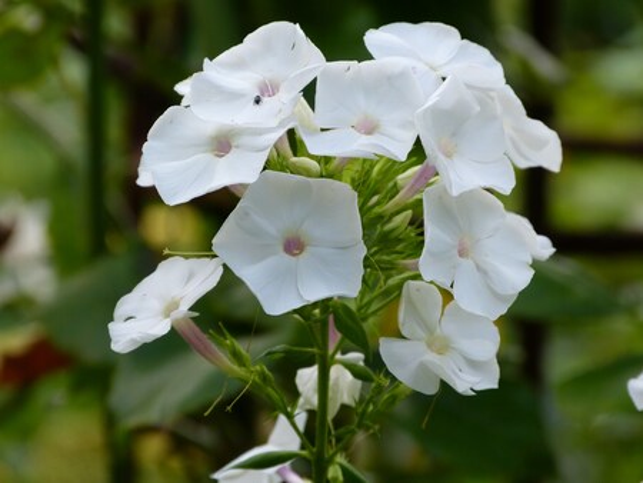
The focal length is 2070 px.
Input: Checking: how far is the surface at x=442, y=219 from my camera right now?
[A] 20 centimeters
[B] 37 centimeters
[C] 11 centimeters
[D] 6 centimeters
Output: [B]
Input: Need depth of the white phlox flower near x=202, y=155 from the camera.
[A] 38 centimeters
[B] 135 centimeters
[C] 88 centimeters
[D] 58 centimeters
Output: [A]
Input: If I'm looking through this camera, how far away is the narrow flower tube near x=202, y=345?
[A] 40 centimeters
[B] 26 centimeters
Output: [A]
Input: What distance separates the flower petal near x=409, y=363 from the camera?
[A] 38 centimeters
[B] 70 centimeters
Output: [A]
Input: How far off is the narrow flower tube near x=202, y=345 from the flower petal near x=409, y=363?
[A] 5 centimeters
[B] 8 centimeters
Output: [A]
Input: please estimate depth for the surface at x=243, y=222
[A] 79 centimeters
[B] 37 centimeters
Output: [B]
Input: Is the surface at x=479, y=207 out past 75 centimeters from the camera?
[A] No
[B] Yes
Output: [A]
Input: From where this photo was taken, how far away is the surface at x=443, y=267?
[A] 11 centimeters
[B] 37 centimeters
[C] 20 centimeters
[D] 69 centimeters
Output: [B]
